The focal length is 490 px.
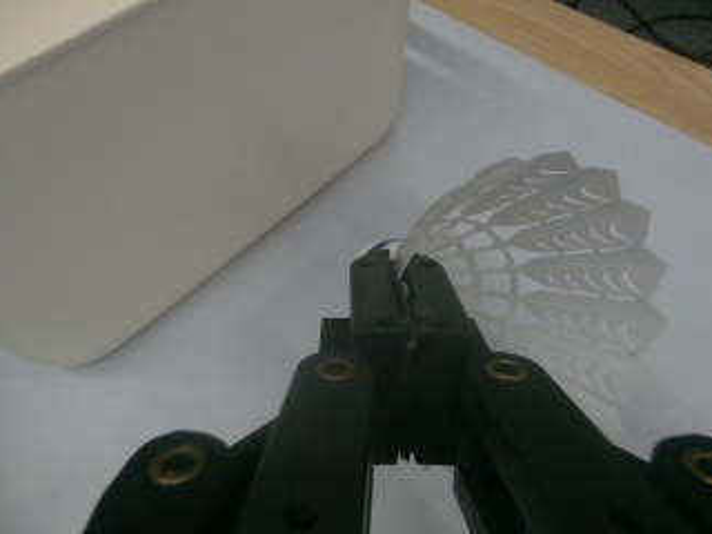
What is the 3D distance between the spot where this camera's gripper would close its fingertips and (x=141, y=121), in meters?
0.099

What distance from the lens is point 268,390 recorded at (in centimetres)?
22.4

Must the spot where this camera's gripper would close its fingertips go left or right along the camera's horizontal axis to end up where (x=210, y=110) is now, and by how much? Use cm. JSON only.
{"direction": "left", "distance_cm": 5.8}

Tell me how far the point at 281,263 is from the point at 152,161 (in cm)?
10.2

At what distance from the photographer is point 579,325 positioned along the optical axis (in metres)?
0.161

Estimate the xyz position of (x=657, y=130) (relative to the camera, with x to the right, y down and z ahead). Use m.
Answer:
(0.183, -0.083, 0.296)

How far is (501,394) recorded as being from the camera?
0.220 ft

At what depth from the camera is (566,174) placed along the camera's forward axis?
151 millimetres

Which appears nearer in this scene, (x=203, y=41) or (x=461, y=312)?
(x=461, y=312)

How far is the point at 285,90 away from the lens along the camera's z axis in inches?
7.61

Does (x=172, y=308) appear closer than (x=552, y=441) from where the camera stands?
No

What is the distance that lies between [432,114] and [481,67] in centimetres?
5.7

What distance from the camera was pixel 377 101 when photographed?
25.4 cm

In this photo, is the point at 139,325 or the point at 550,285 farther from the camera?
the point at 139,325

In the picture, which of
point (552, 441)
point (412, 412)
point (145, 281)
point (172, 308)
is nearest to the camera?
point (552, 441)

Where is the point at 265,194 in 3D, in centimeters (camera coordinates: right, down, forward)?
(-4.3, -3.5, 23.2)

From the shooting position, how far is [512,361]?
0.075 m

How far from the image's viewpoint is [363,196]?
0.277 m

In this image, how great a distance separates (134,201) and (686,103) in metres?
0.360

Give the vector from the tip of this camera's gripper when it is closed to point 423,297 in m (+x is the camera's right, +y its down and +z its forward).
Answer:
(0.007, -0.001, -0.021)

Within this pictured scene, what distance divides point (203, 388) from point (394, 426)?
6.56 inches

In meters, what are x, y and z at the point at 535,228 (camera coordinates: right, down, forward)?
(0.060, -0.013, 0.163)

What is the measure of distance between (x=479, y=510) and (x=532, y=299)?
4.20 inches

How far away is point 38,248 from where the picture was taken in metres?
0.156

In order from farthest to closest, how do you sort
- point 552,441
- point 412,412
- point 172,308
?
point 172,308, point 412,412, point 552,441

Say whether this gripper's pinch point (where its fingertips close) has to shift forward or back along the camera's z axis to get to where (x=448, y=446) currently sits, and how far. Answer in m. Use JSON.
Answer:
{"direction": "back", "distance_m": 0.033}

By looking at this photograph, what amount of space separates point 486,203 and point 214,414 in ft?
0.496
